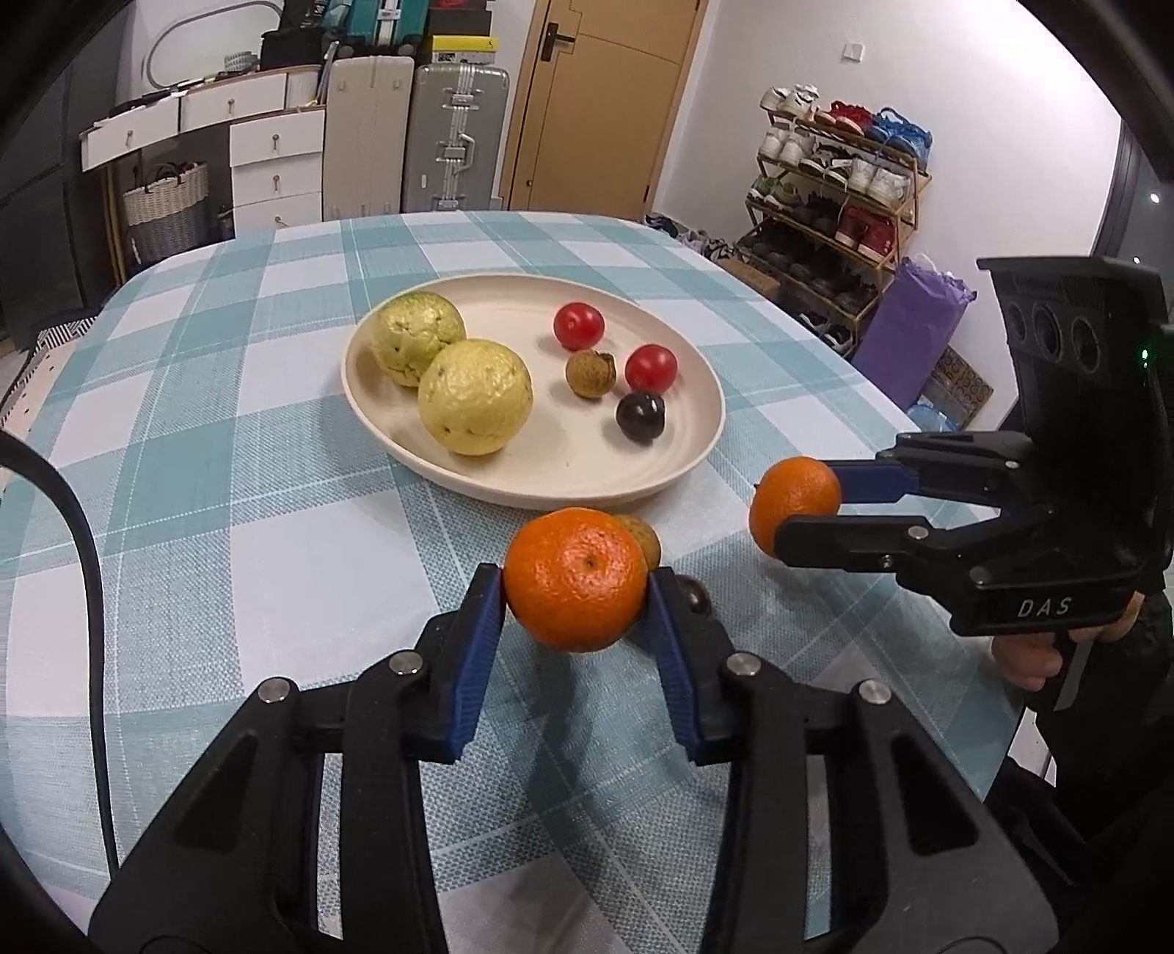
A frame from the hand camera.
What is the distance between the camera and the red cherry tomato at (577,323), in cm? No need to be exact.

About 29 cm.

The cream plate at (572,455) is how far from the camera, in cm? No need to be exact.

Somewhere near 23 cm.

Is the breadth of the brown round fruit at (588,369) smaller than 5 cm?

Yes

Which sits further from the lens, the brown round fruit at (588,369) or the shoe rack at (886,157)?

Looks like the shoe rack.

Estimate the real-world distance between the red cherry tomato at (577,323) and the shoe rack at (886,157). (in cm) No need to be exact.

Looks like 186 cm.

